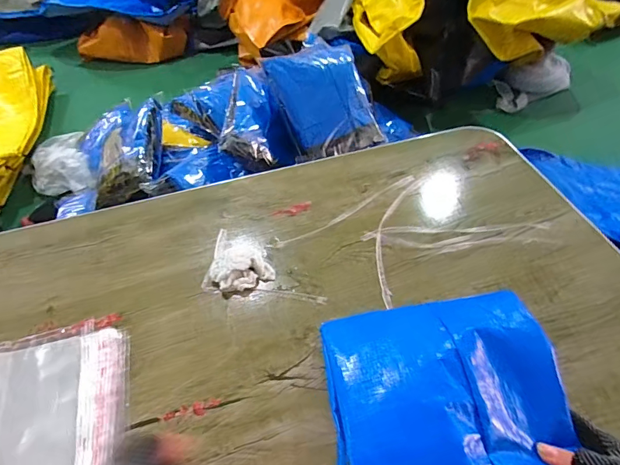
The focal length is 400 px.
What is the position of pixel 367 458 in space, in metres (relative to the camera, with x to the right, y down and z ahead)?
(0.050, 0.199, 0.356)

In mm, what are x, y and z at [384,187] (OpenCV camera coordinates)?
(127, -77, 695)

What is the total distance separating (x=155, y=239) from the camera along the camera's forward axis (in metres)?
0.643

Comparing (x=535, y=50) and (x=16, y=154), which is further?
(x=535, y=50)

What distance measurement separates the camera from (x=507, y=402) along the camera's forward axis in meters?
0.402

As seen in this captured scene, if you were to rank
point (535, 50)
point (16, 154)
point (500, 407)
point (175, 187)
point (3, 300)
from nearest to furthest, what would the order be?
point (500, 407) < point (3, 300) < point (175, 187) < point (16, 154) < point (535, 50)

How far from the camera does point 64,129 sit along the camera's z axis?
161.7 centimetres

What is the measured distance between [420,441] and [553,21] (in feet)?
5.030

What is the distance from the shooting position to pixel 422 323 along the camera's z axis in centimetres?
45.0

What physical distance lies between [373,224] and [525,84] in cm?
139.5

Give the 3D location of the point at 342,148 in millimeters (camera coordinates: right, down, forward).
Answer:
(80, -211, 1019)

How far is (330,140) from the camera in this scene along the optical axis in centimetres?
101.2

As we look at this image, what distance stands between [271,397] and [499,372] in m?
0.251

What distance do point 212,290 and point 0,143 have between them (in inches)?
50.53

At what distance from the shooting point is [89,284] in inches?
23.19

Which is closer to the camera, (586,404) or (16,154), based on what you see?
(586,404)

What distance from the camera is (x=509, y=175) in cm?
71.4

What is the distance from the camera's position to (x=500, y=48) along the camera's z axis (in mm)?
1441

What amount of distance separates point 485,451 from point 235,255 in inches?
14.89

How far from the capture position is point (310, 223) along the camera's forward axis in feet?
2.145

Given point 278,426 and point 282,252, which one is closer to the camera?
point 278,426

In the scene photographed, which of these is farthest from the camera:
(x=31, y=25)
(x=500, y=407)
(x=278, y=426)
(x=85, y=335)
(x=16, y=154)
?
(x=31, y=25)

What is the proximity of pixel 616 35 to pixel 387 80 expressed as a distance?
1.437m
